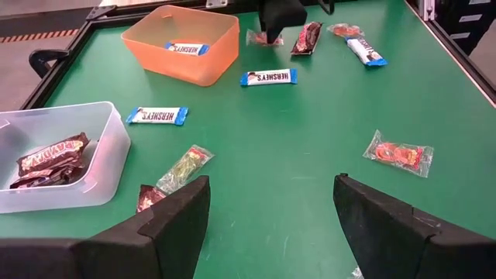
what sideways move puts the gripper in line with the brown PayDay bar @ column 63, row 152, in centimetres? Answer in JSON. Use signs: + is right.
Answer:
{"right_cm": -26.7}
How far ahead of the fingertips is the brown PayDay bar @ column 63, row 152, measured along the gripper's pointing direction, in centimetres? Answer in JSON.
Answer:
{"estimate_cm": 21.8}
